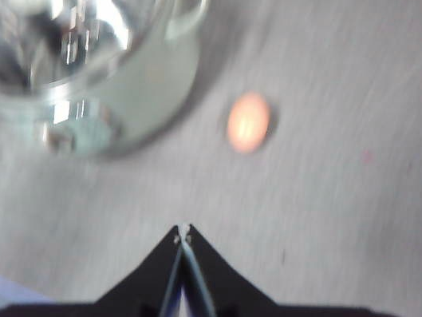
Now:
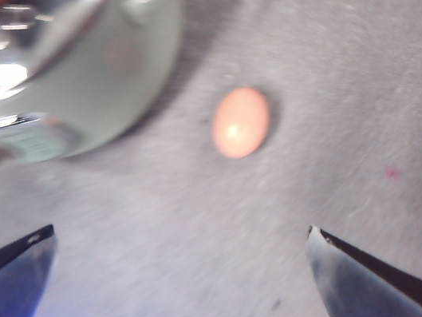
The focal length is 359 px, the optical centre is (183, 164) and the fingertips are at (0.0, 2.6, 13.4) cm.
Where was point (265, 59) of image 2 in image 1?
[264, 80]
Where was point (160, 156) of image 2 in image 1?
[184, 149]
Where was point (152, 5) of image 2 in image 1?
[179, 38]
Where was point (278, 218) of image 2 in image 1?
[280, 192]
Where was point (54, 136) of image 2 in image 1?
[107, 124]
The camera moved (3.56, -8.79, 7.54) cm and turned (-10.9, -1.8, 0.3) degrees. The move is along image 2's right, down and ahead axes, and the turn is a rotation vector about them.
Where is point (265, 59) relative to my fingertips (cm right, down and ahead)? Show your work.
In image 1: (264, 80)
Lens distortion: small
Without the rotation = (264, 80) rotated by (10.9, 1.8, -0.3) degrees = (281, 2)
Shift in y = 2 - 59 = -57 px
Pixels from centre = 2 - 164 = -162 px
Depth = (focal length * move down - pixels from centre * move ahead) / shift = (359 * (-8.79) - (-162) * 7.54) / (-57) = (-3155.61 - (-1221.48)) / (-57) = -1934.13 / (-57) = 33.9 cm
Right of the camera = (x - centre x) * depth / focal length = (265 - 183) * 33.9 / 359 = 7.7 cm
Down from the camera = (y - centre y) * depth / focal length = (59 - 164) * 33.9 / 359 = -9.9 cm
From the fingertips = (right, down, depth) - fingertips = (7.7, -9.9, 33.9) - (0.0, 2.6, 13.4) = (7.7, -12.5, 20.5) cm
Between the fingers? no
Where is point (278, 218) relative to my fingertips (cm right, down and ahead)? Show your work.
In image 1: (280, 192)
Lens distortion: small
Without the rotation = (280, 192) rotated by (10.9, 1.8, -0.3) degrees = (293, 123)
Shift in y = 123 - 218 = -95 px
Pixels from centre = 123 - 164 = -41 px
Depth = (focal length * move down - pixels from centre * move ahead) / shift = (359 * (-8.79) - (-41) * 7.54) / (-95) = (-3155.61 - (-309.14)) / (-95) = -2846.47 / (-95) = 30.0 cm
Right of the camera = (x - centre x) * depth / focal length = (278 - 183) * 30.0 / 359 = 7.9 cm
Down from the camera = (y - centre y) * depth / focal length = (218 - 164) * 30.0 / 359 = 4.5 cm
From the fingertips = (right, down, depth) - fingertips = (7.9, 4.5, 30.0) - (0.0, 2.6, 13.4) = (7.9, 1.9, 16.6) cm
Between the fingers? no
